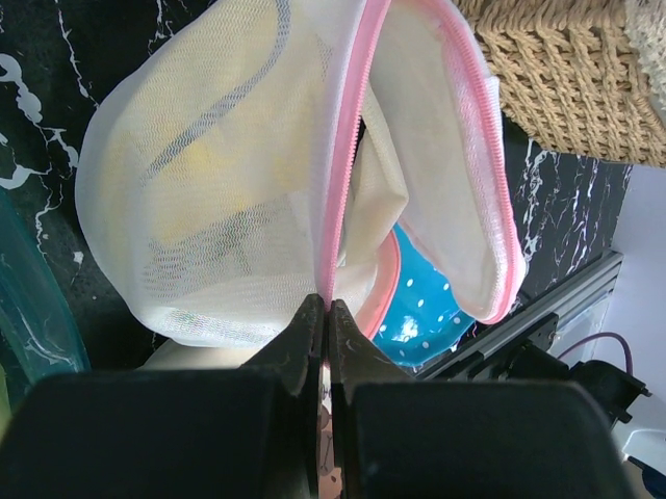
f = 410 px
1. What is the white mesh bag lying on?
a dark marbled surface
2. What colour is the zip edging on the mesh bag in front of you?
The zip edging is pink.
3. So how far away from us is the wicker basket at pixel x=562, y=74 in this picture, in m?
0.248
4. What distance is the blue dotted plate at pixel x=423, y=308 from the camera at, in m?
0.399
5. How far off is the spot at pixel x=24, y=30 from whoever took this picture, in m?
0.172
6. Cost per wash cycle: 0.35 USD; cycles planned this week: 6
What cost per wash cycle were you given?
0.35 USD
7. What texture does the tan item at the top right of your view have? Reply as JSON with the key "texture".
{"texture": "woven"}
